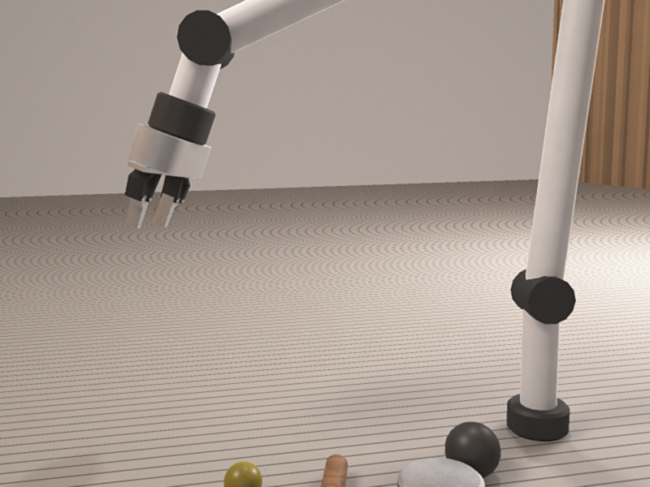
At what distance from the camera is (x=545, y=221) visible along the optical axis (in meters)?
0.74

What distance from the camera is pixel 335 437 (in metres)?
0.79

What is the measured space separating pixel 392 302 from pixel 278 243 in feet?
3.06

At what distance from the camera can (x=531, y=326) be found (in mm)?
767

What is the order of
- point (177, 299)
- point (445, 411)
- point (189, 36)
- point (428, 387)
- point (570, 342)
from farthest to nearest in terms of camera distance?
point (177, 299)
point (570, 342)
point (428, 387)
point (445, 411)
point (189, 36)

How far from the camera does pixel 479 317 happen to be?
1.31m

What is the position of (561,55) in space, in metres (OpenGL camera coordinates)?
(0.269, 0.214, -0.723)

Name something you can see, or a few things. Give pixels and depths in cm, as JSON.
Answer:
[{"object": "ball", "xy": [474, 447], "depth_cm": 66.4}]

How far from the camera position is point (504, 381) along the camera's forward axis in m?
0.96

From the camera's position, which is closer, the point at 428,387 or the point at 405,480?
the point at 405,480

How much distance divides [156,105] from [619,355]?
842 millimetres

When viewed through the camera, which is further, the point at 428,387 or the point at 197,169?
the point at 428,387

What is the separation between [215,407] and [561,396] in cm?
49.0

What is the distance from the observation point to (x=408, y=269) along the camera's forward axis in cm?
180.2

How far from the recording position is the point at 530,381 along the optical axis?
77.7 cm

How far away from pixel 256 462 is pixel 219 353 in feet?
1.32

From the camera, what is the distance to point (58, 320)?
53.34 inches

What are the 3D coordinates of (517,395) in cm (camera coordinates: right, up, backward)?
(25.0, -19.7, -82.2)
